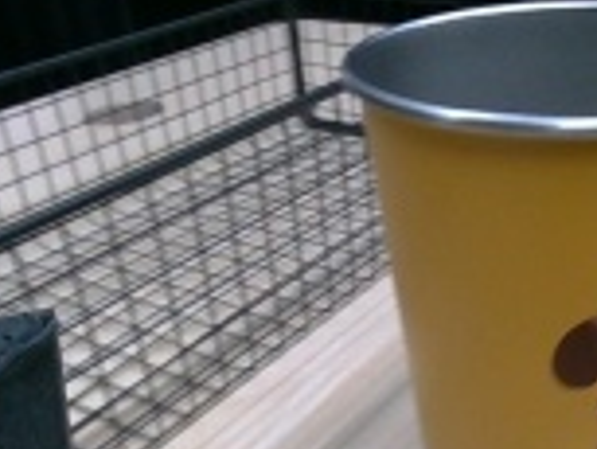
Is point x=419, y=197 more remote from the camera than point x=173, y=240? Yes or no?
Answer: no
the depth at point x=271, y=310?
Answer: 30.4cm
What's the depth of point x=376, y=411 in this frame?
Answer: 24.4cm
